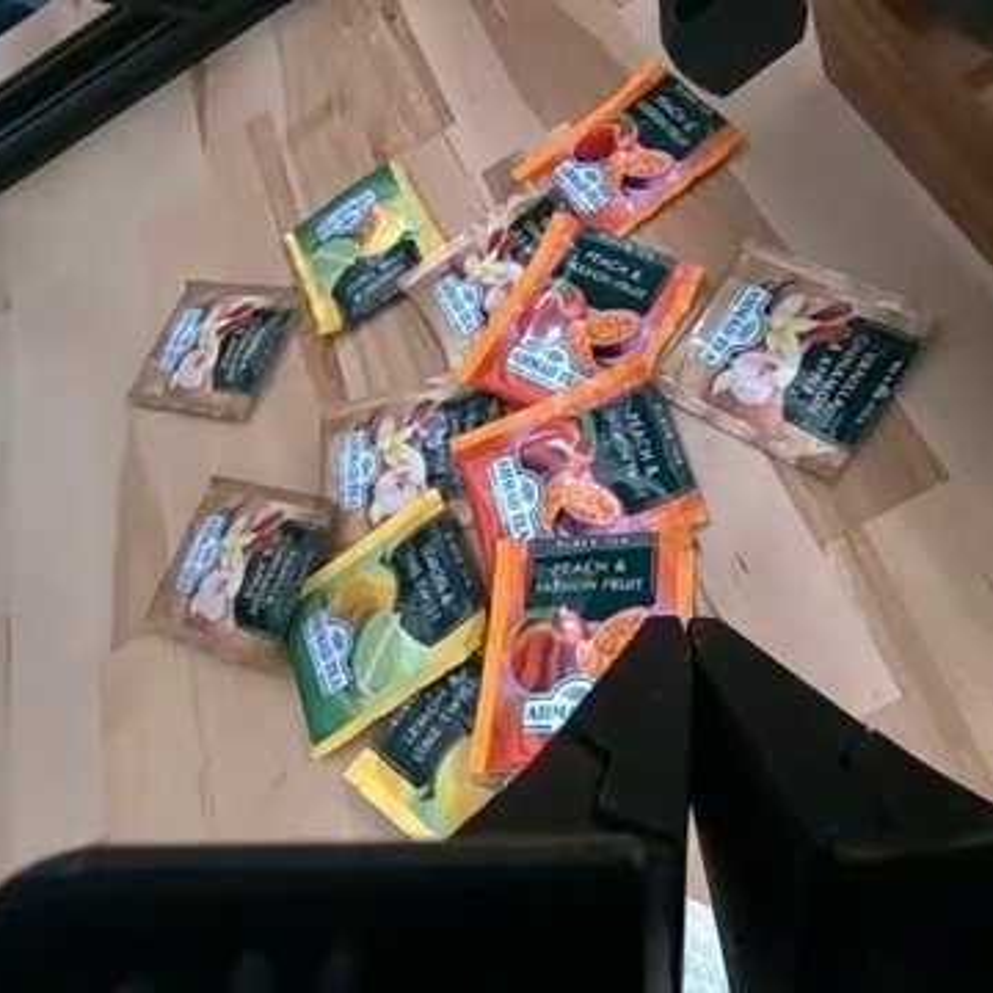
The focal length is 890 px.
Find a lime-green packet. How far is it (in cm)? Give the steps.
Location: (390, 619)
Opposite edges: (296, 678), (469, 560)
Span in the image = sqrt((469 - 296)**2 + (678 - 560)**2) = 209 px
Real span ~ 7.3 cm
Depth = focal length * real span / span in the image = 890 * 7.3 / 209 = 31.1 cm
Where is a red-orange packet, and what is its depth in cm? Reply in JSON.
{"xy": [655, 139], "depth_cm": 35.7}
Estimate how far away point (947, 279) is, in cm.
28.9
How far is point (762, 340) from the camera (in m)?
0.299
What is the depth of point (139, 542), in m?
0.367
